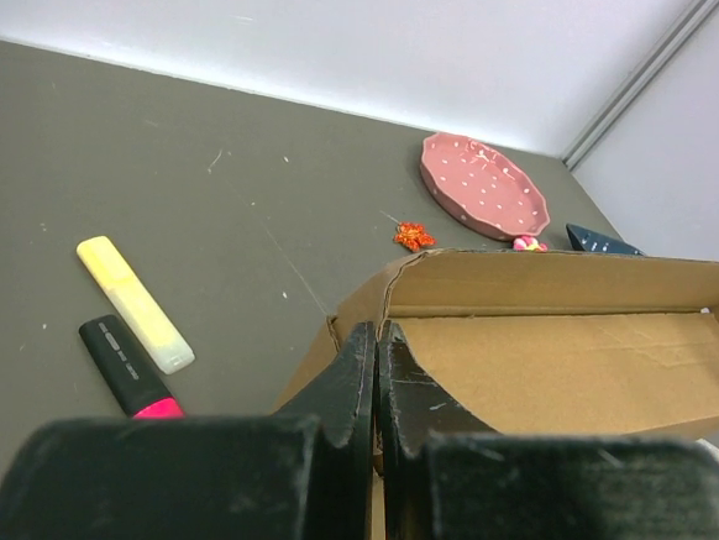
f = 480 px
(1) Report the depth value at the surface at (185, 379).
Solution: 32.4 centimetres
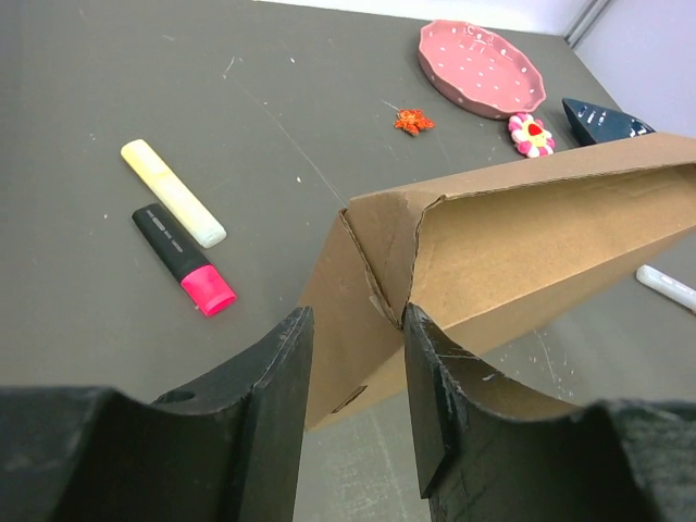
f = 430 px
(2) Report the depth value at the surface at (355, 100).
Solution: 49.8 centimetres
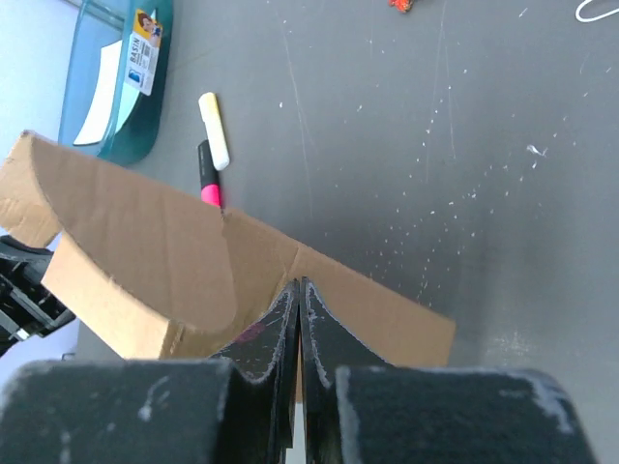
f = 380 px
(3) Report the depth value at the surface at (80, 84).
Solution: 72.6 centimetres
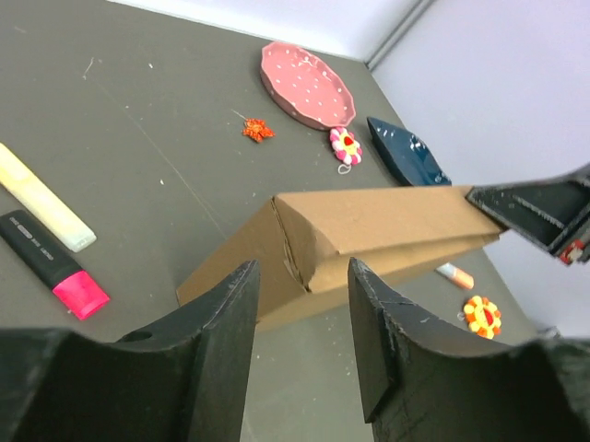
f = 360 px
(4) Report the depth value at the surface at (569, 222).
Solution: 29.4 centimetres
